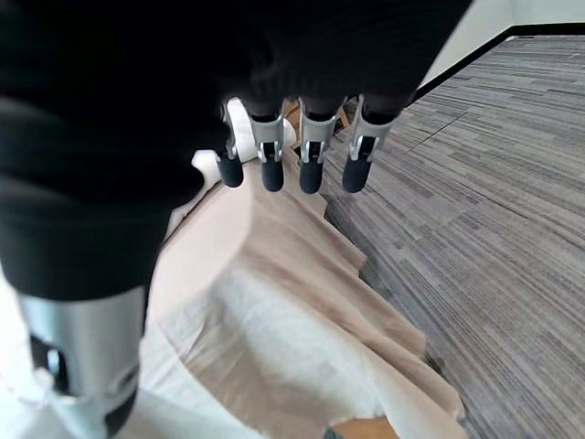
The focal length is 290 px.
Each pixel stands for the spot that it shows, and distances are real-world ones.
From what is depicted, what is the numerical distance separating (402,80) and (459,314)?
778 mm

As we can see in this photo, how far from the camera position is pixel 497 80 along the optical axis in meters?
1.335

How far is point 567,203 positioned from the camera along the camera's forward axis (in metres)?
0.738

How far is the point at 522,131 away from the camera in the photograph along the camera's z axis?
1023mm

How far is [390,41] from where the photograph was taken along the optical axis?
0.061m

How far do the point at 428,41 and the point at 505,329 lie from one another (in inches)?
30.02

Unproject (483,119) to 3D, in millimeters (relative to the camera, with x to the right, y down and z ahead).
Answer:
(842, -470, 1193)

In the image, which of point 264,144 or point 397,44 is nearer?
point 397,44

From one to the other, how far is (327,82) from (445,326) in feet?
2.556

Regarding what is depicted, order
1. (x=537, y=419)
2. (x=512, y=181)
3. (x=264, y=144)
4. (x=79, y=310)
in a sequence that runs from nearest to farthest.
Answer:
(x=79, y=310) < (x=264, y=144) < (x=537, y=419) < (x=512, y=181)

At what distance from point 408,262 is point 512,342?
333mm

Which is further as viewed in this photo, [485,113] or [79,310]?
[485,113]

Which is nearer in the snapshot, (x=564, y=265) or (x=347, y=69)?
(x=347, y=69)

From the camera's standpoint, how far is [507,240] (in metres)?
0.759

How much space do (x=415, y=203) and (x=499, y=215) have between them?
0.277m

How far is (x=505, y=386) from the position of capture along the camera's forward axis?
560 mm

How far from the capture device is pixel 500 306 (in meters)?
0.656

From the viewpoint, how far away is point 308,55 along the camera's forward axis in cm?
6.0

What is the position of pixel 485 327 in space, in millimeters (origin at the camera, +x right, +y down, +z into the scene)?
(461, 210, 644)

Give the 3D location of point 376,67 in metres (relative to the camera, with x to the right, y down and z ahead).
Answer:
(0.022, -0.038, 0.067)

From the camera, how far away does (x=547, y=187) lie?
0.808 meters

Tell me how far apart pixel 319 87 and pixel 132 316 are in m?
0.069

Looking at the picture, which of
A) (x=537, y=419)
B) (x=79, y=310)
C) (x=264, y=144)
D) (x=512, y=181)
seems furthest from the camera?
(x=512, y=181)
